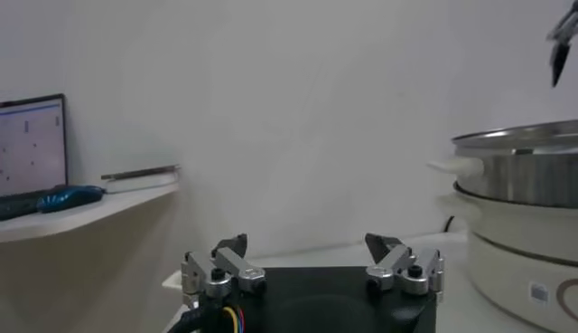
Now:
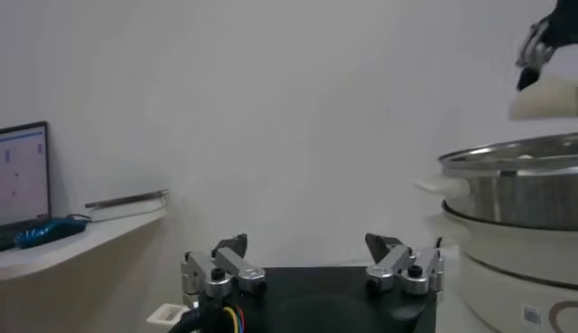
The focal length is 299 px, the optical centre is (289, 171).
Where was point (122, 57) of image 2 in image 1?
[137, 31]
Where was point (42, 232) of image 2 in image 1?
[63, 198]
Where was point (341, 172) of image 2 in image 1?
[352, 153]
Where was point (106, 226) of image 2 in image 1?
[121, 197]
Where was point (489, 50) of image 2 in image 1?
[511, 32]
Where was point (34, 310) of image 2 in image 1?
[52, 276]
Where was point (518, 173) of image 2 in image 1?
[534, 151]
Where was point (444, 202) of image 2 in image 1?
[456, 182]
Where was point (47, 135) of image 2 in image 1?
[64, 107]
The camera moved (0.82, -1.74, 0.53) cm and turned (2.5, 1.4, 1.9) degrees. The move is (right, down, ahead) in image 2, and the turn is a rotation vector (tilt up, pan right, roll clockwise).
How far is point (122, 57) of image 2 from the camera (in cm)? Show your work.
Match in image 1: (137, 31)
Lens distortion: small
Without the rotation = (137, 31) rotated by (-2.5, -1.4, -1.9) degrees = (126, 50)
Shift in y = 50 - 57 = -7 px, too small to triangulate
Depth by eye ≈ 65.9 cm
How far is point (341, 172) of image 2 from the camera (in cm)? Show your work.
Match in image 1: (352, 153)
Lens distortion: small
Without the rotation = (352, 153) rotated by (-2.5, -1.4, -1.9) degrees = (344, 164)
Shift in y = 164 - 172 = -8 px, too small to triangulate
Depth by eye ≈ 67.0 cm
